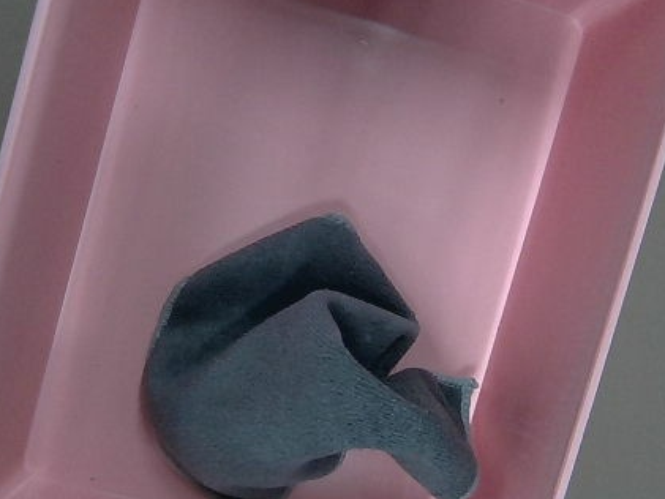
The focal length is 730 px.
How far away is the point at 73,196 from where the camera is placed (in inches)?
13.36

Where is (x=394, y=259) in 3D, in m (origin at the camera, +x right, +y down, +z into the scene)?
(0.032, 0.005, 0.381)

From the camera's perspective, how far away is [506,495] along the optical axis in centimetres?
33.2

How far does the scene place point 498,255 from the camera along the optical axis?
0.386 metres

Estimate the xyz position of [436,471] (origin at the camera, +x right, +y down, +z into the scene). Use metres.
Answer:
(0.045, 0.095, 0.308)

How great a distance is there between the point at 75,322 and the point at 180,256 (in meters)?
0.063

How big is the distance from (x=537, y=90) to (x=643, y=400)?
0.177 m

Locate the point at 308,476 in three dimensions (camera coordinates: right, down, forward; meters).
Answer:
(-0.011, 0.108, 0.342)

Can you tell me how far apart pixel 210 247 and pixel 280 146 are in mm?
62

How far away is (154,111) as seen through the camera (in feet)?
1.204

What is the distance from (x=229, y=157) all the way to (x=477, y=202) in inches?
5.12

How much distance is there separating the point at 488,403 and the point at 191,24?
24.4cm

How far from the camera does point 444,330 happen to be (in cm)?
38.5

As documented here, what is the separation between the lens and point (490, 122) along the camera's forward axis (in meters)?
0.383

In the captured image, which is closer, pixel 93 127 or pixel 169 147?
pixel 93 127

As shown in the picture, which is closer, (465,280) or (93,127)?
(93,127)

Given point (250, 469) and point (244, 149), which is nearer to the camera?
point (250, 469)

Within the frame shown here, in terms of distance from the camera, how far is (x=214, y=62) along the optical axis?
0.370 meters

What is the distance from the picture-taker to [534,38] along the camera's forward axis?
384mm

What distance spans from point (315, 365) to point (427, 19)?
0.622 ft

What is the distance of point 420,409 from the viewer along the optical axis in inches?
11.73
